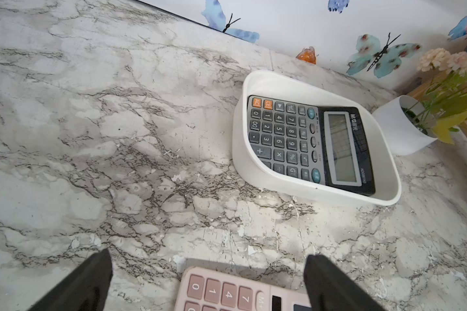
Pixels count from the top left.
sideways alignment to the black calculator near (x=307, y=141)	148 mm to the right
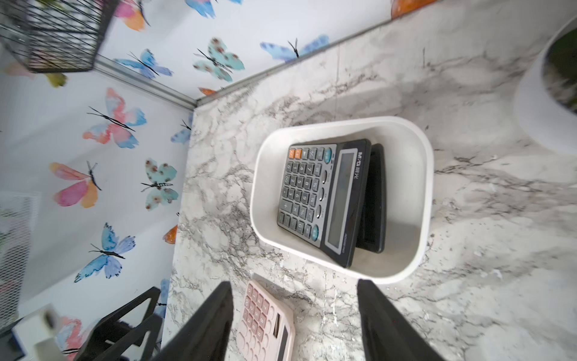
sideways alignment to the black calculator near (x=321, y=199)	39 mm to the right
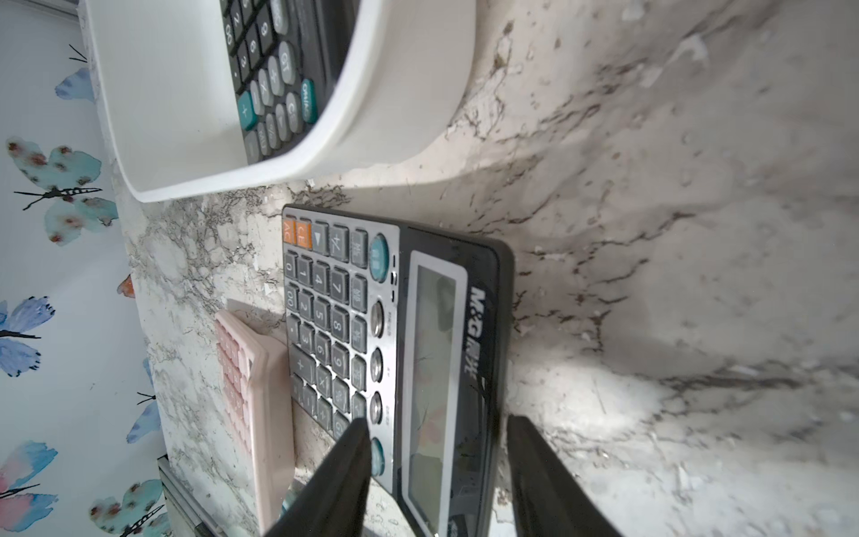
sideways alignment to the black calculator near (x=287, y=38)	63 mm to the left
